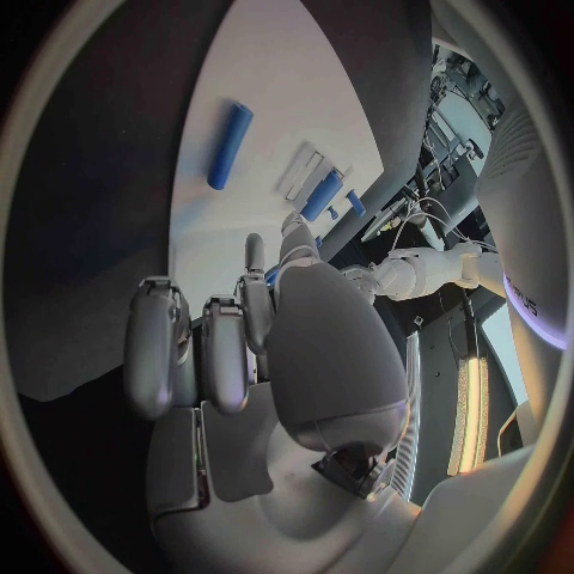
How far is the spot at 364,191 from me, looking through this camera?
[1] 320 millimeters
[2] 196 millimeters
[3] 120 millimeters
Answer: 1
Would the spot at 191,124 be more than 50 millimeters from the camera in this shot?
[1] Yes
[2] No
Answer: 1
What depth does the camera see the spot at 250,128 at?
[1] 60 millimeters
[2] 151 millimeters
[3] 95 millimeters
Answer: 3
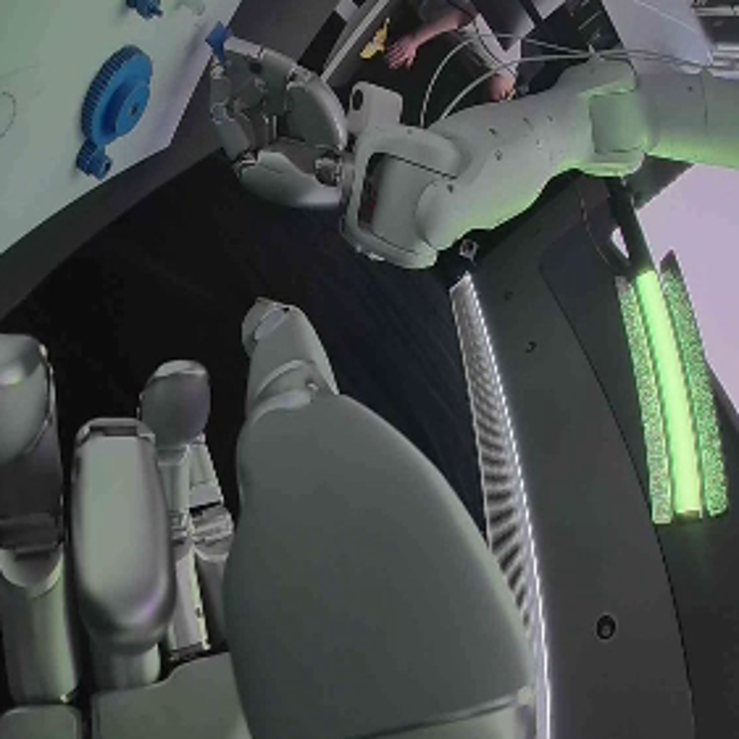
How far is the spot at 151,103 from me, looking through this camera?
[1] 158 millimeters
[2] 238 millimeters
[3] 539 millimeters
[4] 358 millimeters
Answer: 2
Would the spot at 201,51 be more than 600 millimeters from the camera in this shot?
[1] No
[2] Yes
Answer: 1
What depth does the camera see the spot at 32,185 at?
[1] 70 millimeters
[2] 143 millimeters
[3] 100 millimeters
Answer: 2
